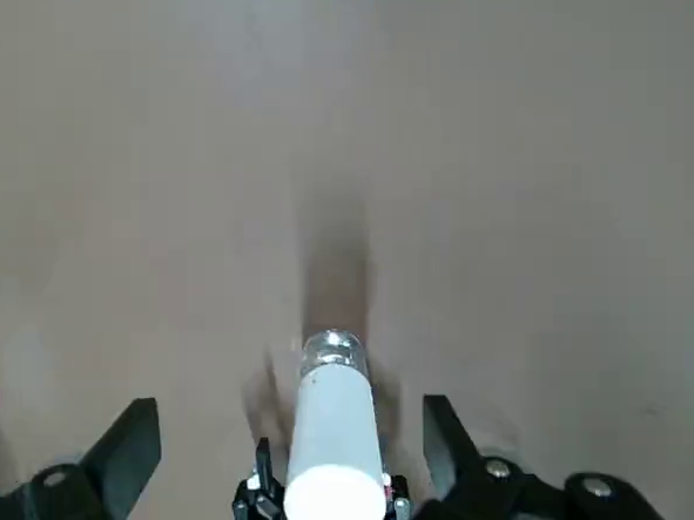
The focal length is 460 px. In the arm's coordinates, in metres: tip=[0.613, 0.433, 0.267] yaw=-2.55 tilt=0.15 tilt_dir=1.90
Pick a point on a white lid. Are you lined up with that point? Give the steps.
White lid: at (330, 491)
Spot straight below the gripper: (321, 229)
Error right in the image ~ 0.010 m
Error up in the image ~ -0.100 m
Image right, in the arm's axes = (cos(yaw), sin(yaw)) = (cos(-2.55), sin(-2.55)) = (-0.830, -0.558)
Image up, in the arm's axes = (-sin(yaw), cos(yaw)) = (0.558, -0.830)
Move = error right * image right + error up * image up = 0.010 * (-0.830, -0.558) + (-0.100) * (0.558, -0.830) = (-0.064, 0.077) m
Goal = tip + move = (0.613, 0.433) + (-0.064, 0.077) = (0.549, 0.510) m
Length of the move = sqrt((-0.064)**2 + 0.077**2) = 0.100 m
Lined up (within 0.02 m)? 0.100 >= 0.02, so no
